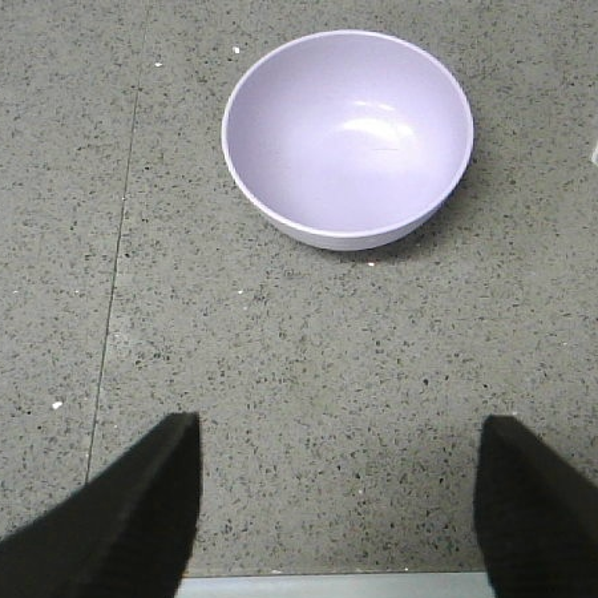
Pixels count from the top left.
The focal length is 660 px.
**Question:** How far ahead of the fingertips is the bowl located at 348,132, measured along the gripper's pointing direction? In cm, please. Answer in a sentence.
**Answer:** In the pointing direction, the distance still to close between the jaws and the bowl located at 348,132 is 30.6 centimeters.

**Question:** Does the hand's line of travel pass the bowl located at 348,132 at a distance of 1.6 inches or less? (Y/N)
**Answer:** Y

